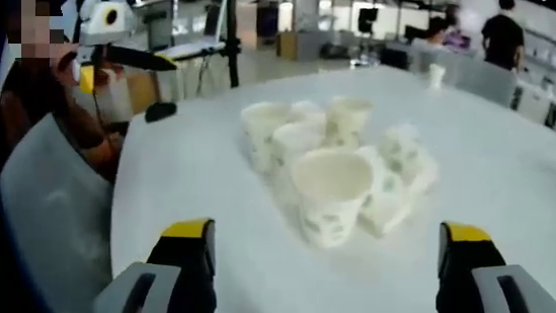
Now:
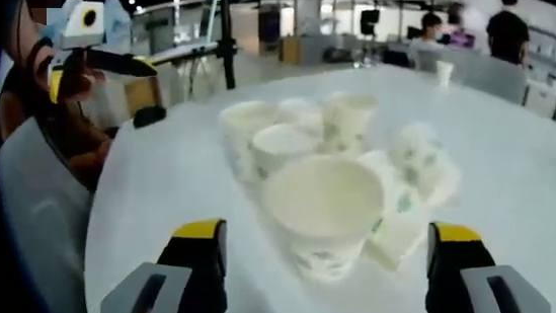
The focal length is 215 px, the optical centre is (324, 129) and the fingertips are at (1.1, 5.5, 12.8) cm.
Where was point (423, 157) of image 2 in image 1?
[407, 152]
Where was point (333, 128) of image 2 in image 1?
[334, 126]
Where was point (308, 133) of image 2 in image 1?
[314, 130]
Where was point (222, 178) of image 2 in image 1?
[236, 170]
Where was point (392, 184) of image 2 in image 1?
[379, 171]
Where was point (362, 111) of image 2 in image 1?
[358, 113]
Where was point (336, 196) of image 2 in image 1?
[338, 177]
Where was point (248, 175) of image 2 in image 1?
[265, 166]
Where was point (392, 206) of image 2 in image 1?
[379, 187]
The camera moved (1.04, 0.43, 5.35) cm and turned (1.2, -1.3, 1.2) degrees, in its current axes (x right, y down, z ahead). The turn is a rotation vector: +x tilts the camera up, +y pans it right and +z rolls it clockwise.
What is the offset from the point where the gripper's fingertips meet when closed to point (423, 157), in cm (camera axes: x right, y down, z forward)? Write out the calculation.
Match in image 1: (407, 152)
Lens distortion: too large to triangulate
Depth ≈ 20.8 cm
Right of the camera ≈ 10.4 cm
Down from the camera ≈ 3.0 cm
Offset = (right, down, depth) − fingertips = (10.4, 3.0, 20.8) − (1.1, 5.5, 12.8) = (9.3, -2.5, 8.0) cm
Between the fingers? no
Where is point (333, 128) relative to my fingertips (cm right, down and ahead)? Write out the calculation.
Match in image 1: (334, 126)
Lens distortion: small
Corrected for the turn = (334, 126) rotated by (-1.2, 1.3, -1.2) degrees = (339, 130)
Shift in x = 339 − 333 = 6 px, too small to triangulate
Depth ≈ 25.1 cm
Right of the camera = (x − centre x) × depth ÷ focal length = (333 − 324) × 25.1 ÷ 215 = 1.1 cm
Down from the camera = (y − centre y) × depth ÷ focal length = (128 − 129) × 25.1 ÷ 215 = -0.1 cm
Offset = (right, down, depth) − fingertips = (1.1, -0.1, 25.1) − (1.1, 5.5, 12.8) = (0.0, -5.6, 12.3) cm
Between the fingers? no
